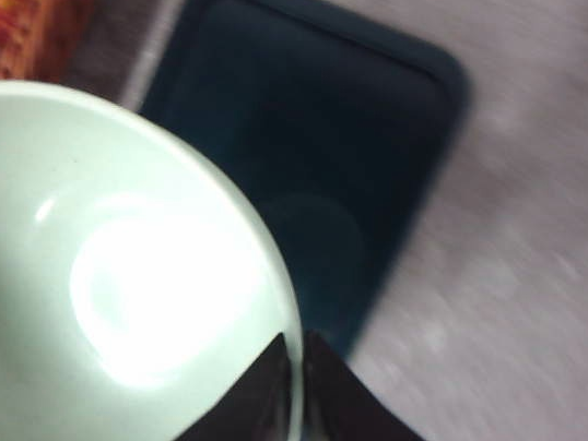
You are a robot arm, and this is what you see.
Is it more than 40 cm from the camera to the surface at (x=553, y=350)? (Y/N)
N.
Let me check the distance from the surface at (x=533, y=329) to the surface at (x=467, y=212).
I get 6.4 cm.
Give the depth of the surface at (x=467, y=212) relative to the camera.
Maybe 24.4 cm.
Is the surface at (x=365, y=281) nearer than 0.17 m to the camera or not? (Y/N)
N.
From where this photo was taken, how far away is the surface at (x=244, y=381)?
The depth is 9.7 cm.
